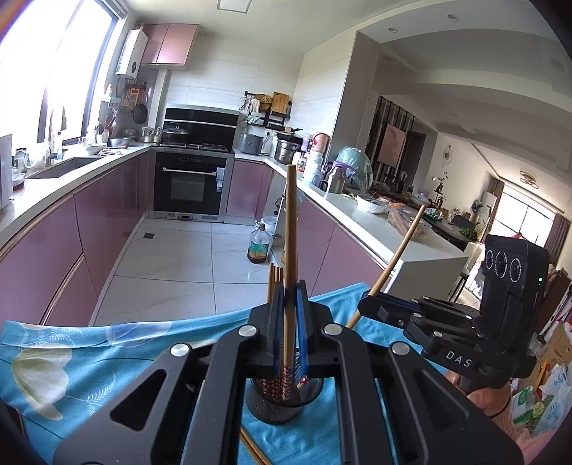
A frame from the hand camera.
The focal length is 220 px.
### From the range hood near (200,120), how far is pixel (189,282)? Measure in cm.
That's roughly 182.2 cm.

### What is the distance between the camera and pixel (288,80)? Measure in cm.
Pixel (288,80) sits about 234.6 cm away.

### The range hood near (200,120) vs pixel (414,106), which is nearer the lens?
The range hood near (200,120) is nearer the lens.

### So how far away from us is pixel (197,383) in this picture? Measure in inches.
2.5 in from the camera.

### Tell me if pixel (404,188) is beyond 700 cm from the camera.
No.

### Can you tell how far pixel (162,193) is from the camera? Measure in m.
2.029 m, roughly.

